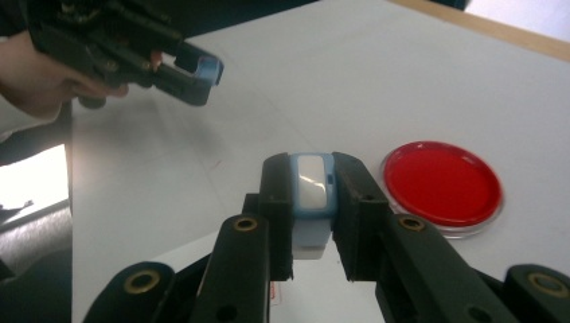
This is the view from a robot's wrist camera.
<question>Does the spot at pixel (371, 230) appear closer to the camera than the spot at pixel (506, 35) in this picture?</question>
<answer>yes</answer>
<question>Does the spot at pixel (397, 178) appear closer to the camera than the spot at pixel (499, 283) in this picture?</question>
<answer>no</answer>
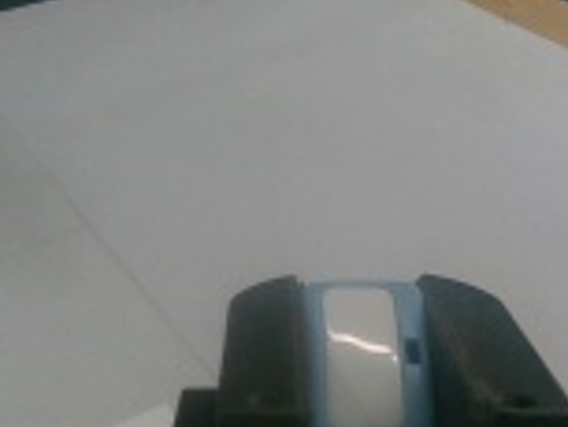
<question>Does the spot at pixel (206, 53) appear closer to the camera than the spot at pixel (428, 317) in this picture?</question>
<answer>no</answer>
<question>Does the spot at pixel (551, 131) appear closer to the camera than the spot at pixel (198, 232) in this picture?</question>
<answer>no</answer>
